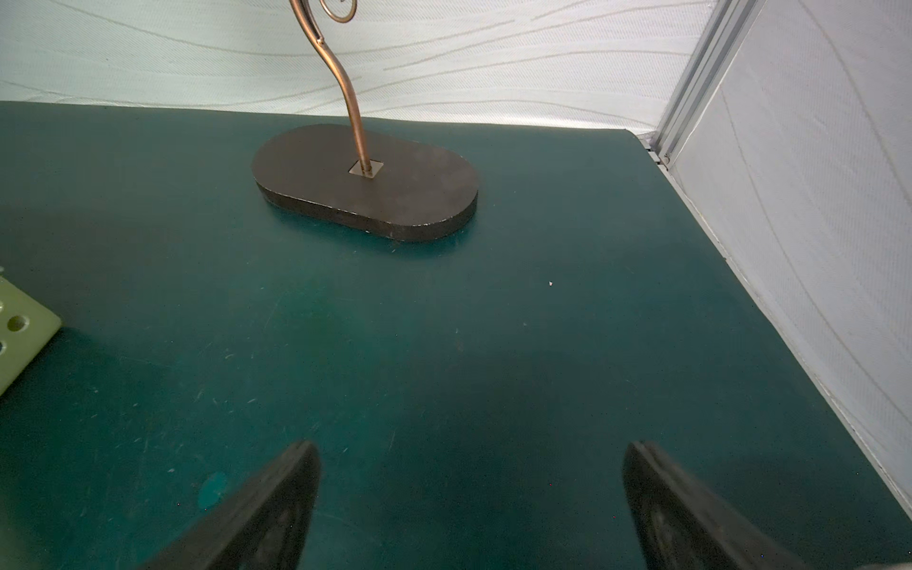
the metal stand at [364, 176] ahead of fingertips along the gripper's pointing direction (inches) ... 9.8
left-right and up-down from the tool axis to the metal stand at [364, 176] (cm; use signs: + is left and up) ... 10.0, 3.2
